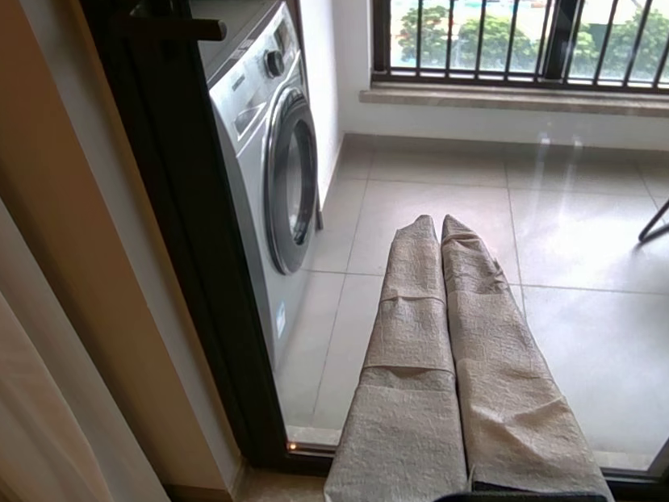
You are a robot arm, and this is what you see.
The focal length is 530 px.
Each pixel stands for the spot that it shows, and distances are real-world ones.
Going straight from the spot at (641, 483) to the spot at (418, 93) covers 1.56 metres.
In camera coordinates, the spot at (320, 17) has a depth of 1.72 metres.
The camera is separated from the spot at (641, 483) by 1.07 metres.
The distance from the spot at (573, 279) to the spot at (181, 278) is 1.28 metres.
